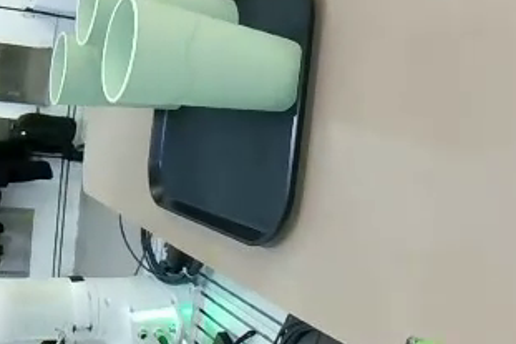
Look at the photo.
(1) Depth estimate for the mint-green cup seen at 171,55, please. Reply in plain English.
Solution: Close to 0.443 metres.
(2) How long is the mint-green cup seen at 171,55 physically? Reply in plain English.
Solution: Looks like 0.168 metres.
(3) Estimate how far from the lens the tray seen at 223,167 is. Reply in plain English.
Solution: The tray seen at 223,167 sits about 0.636 metres away.
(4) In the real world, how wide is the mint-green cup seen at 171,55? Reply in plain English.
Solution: Maybe 0.071 metres.
